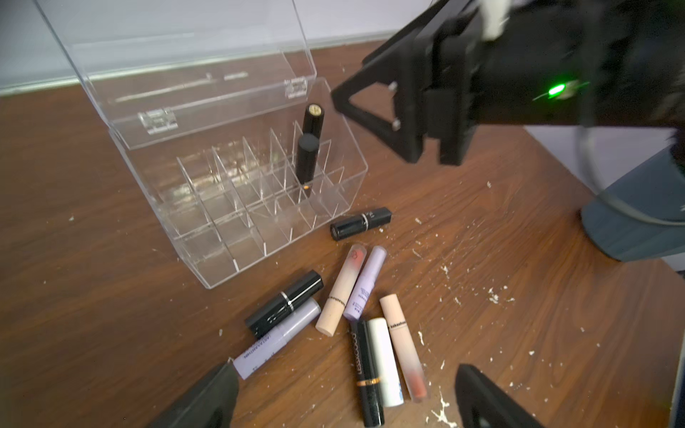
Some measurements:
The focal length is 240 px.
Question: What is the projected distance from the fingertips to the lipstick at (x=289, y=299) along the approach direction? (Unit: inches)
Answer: about 4.3 in

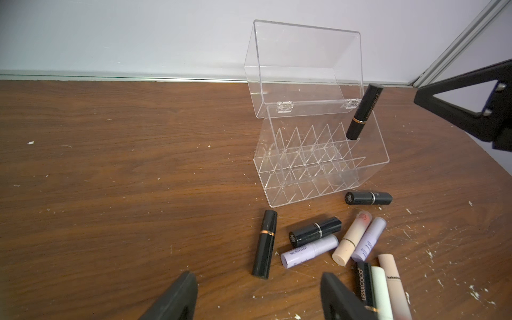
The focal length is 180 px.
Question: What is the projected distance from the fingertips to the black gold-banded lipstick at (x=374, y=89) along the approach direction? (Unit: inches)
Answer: about 8.5 in

